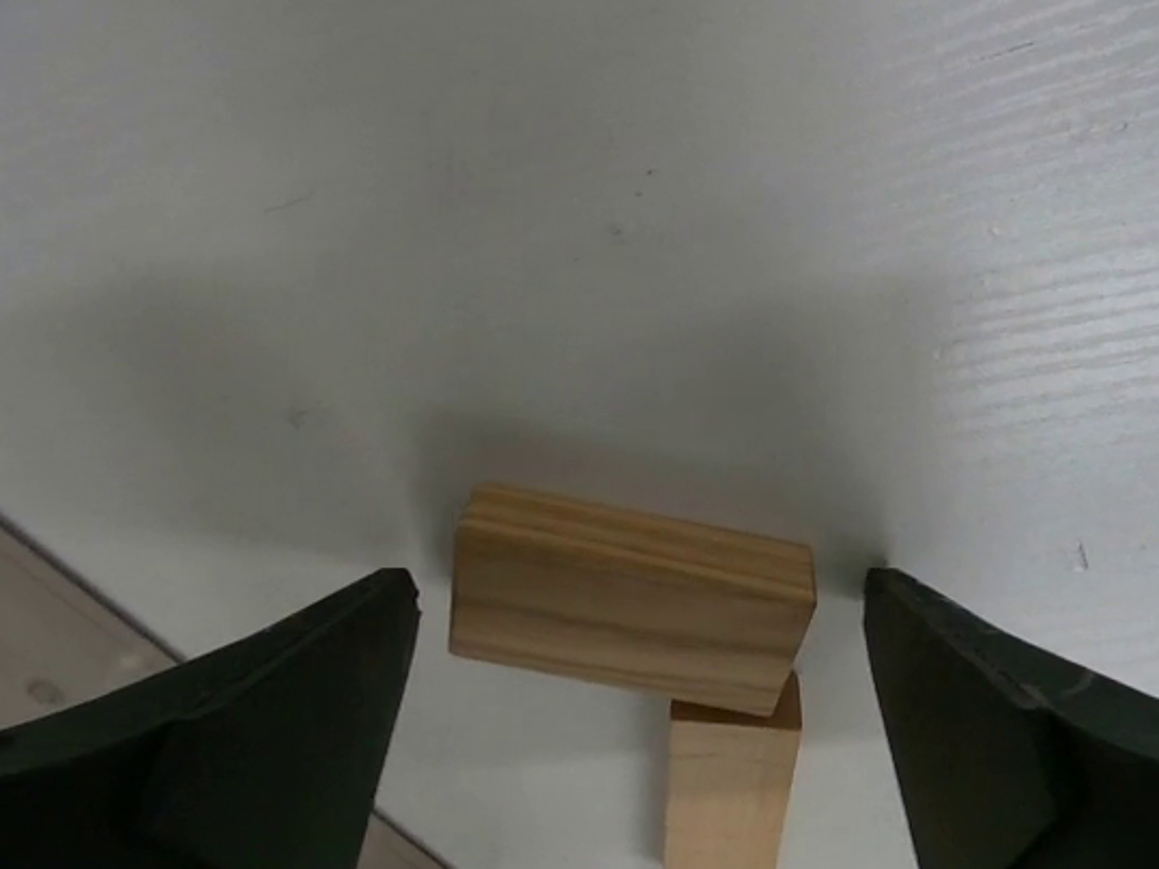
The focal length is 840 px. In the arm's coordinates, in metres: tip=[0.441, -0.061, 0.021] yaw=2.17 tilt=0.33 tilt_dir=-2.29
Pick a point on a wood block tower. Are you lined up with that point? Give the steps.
Wood block tower: pixel (628, 601)
Where the gripper would land: (633, 585)
Gap right in the image ≈ 0.001 m
Gap up in the image ≈ 0.004 m
Image right, in the arm's axes = (cos(yaw), sin(yaw)) = (cos(2.17), sin(2.17)) = (-0.564, 0.826)
Image up, in the arm's axes = (-sin(yaw), cos(yaw)) = (-0.826, -0.564)
Move = gap right × image right + gap up × image up = 0.001 × (-0.564, 0.826) + 0.004 × (-0.826, -0.564) = (-0.004, -0.001) m
New position = tip + move = (0.441, -0.061) + (-0.004, -0.001) = (0.437, -0.062) m
Distance to move = √((-0.004)² + (-0.001)²) = 0.004 m
Lined up (within 0.02 m)? 0.004 < 0.02, so yes
